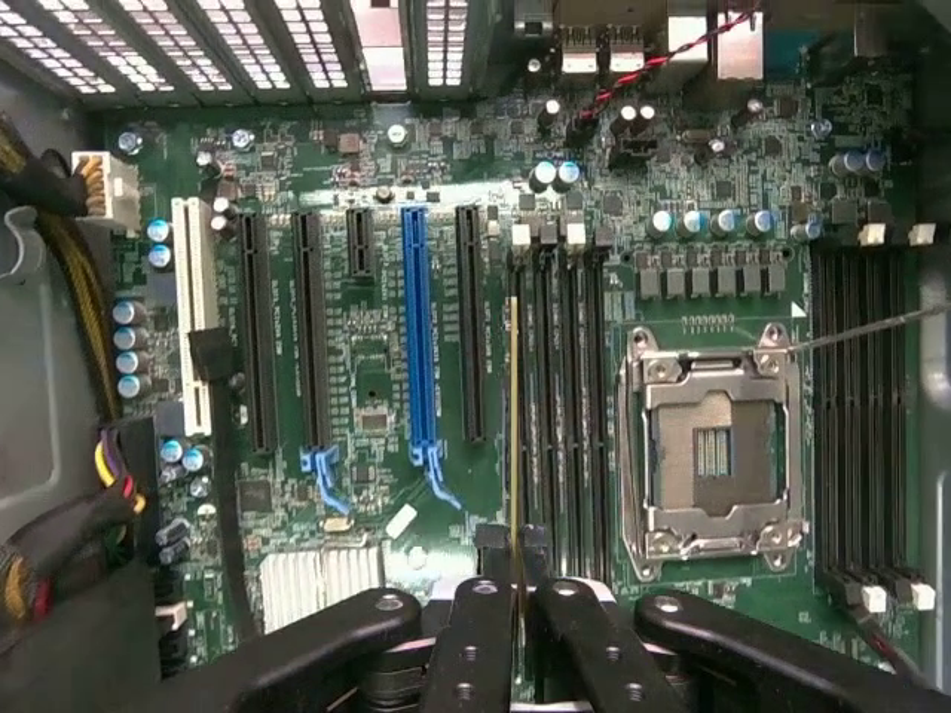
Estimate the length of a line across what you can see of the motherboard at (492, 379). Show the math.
Physical size ≈ 27.3 cm
Edges: (124, 393), (823, 367)
Apparent size = √((823 - 124)² + (393 - 367)²) = 699 px
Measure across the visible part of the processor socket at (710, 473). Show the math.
Physical size ≈ 8.3 cm
Edges: (706, 351), (713, 556)
Apparent size = √((713 - 706)² + (556 - 351)²) = 205 px
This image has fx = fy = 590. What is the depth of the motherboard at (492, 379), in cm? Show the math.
Distance from the camera = focal length · physical size / apparent size = 590 · 27.3 / 699 = 23.0 cm
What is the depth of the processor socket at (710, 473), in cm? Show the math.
Distance from the camera = focal length · physical size / apparent size = 590 · 8.3 / 205 = 23.9 cm
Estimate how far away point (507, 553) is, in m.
0.135
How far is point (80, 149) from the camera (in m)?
0.213
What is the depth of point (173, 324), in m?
0.222
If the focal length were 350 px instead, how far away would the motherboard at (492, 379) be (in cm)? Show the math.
Distance from the camera = focal length · physical size / apparent size = 350 · 27.3 / 699 = 13.7 cm
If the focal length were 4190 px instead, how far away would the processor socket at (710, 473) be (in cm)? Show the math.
Distance from the camera = focal length · physical size / apparent size = 4190 · 8.3 / 205 = 169.6 cm
